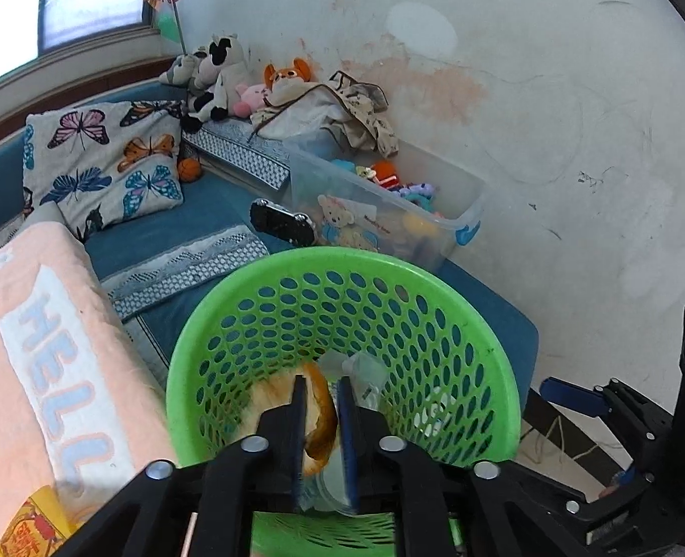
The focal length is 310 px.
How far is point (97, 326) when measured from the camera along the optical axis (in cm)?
19.8

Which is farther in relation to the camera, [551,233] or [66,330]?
[551,233]

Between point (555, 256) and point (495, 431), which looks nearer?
point (495, 431)

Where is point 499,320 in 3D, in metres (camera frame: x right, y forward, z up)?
(0.405, 0.720, -0.098)

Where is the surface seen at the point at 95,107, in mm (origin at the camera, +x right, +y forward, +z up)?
(-770, 638, 586)

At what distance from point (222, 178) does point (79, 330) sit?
2.969ft

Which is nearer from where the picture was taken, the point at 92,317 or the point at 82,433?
the point at 82,433

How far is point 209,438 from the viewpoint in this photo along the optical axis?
0.179m

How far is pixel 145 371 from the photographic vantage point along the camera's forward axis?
19.4cm

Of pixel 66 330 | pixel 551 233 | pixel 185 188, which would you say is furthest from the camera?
pixel 185 188

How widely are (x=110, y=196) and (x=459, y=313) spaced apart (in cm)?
94.4

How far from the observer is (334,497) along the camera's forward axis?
0.256 m

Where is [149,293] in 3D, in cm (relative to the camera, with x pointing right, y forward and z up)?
(-42.7, 59.2, -2.5)

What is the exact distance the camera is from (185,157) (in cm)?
96.8

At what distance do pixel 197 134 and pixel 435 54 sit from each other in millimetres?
820

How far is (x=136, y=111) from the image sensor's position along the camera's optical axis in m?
0.756

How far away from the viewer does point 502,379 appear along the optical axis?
0.229m

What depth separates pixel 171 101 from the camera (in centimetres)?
86.8

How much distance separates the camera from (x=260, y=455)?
0.218 feet

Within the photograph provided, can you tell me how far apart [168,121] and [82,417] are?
3.462ft

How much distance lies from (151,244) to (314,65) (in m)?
0.723

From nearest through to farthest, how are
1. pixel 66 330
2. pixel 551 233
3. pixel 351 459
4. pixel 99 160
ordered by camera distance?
pixel 351 459
pixel 66 330
pixel 551 233
pixel 99 160

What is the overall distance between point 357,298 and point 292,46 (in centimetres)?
93.6
